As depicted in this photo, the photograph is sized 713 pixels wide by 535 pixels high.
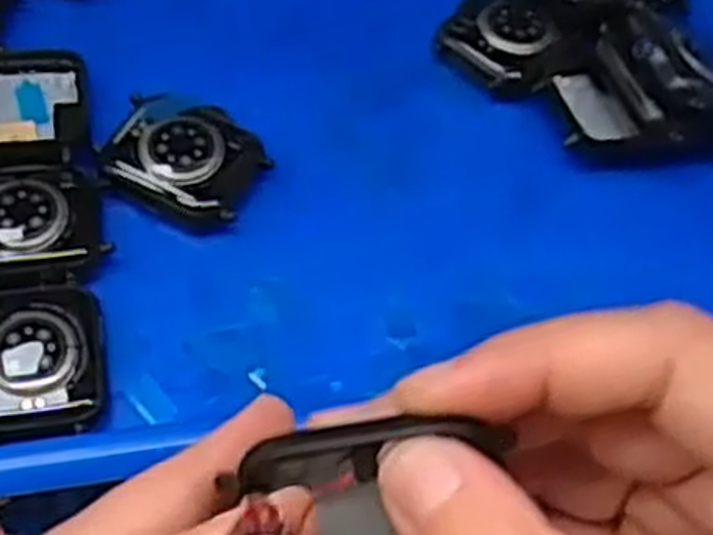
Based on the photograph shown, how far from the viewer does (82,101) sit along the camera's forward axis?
0.34 meters

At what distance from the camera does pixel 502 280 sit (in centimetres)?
32.2

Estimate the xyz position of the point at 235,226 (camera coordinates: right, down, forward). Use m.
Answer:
(-0.035, -0.012, 0.322)

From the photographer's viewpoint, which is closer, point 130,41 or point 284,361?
point 284,361

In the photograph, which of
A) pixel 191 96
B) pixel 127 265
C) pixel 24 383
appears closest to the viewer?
pixel 24 383

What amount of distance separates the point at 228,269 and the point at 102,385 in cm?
5.1

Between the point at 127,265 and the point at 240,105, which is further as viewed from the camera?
the point at 240,105

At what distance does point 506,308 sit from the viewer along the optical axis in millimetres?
318

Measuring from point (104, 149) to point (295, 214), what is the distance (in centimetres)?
5.9

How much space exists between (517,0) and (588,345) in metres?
0.21

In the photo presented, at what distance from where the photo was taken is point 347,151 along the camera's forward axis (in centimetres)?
34.1

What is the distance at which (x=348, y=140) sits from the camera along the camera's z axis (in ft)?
1.12

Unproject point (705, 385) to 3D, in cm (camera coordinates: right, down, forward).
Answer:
(5.2, 1.8, 17.5)

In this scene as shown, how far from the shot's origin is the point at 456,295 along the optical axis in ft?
1.05

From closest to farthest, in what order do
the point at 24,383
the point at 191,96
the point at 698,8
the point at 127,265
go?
the point at 24,383
the point at 127,265
the point at 191,96
the point at 698,8

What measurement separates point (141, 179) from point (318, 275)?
0.06 metres

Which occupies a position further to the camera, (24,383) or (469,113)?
(469,113)

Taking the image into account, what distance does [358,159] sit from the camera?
1.113 ft

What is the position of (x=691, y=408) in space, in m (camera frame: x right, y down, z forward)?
(0.050, 0.021, 0.177)

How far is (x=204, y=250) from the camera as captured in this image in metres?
0.32

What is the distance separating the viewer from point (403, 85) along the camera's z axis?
1.174 ft

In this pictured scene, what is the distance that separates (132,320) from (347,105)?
0.328 feet

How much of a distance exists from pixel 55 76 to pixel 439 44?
12.1 centimetres
